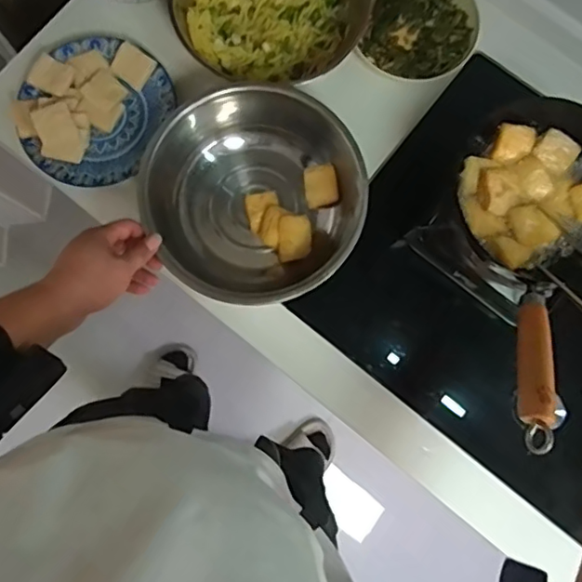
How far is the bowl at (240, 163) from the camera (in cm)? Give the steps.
Opposite edges: (137, 195), (369, 195)
True size ≈ 28.6 cm
Size in the image = 369 − 137 = 232 px
Focal length ≈ 560 px
Distance from the camera = focal length × true size / size in the image = 560 × 28.6 / 232 = 69.0 cm
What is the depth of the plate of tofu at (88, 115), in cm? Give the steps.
Opposite edges: (12, 107), (176, 107)
True size ≈ 21.5 cm
Size in the image = 176 − 12 = 164 px
Distance from the camera = focal length × true size / size in the image = 560 × 21.5 / 164 = 73.4 cm
